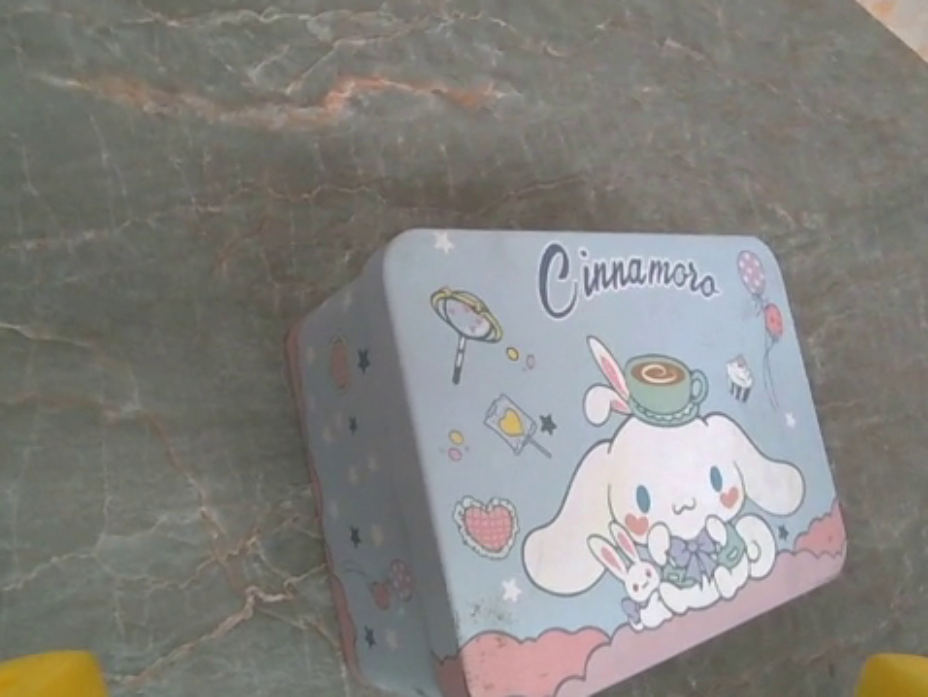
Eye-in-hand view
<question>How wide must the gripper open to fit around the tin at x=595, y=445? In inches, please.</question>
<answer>5.0 in</answer>
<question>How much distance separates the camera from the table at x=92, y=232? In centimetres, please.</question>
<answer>22.5 cm</answer>
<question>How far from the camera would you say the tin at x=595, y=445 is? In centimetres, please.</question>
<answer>21.8 cm</answer>
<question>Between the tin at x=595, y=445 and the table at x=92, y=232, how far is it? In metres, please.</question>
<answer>0.161 m</answer>
